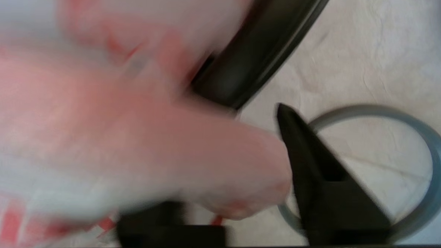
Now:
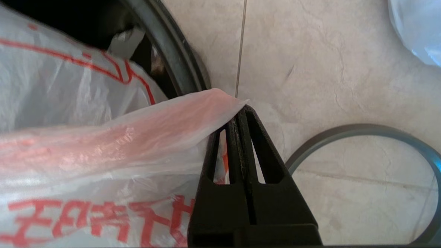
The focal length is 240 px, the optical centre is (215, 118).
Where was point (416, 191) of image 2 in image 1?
[410, 179]
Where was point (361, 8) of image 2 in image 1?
out of view
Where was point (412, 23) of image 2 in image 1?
out of view
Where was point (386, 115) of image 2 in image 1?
[407, 100]
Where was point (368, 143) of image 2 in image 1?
[381, 126]
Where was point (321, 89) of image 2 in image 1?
[351, 61]
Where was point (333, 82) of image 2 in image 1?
[365, 56]
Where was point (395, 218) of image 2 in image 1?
[384, 202]
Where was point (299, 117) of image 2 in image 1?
[320, 88]
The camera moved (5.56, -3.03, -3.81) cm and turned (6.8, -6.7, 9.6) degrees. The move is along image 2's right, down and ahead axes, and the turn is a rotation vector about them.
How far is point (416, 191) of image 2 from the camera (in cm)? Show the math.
Same point in image 1: (410, 179)
Lens distortion: too large to triangulate
Depth by eye: about 35.5 cm
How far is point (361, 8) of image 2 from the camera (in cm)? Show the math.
Same point in image 1: out of view, so can't triangulate
Depth by eye: about 30.5 cm
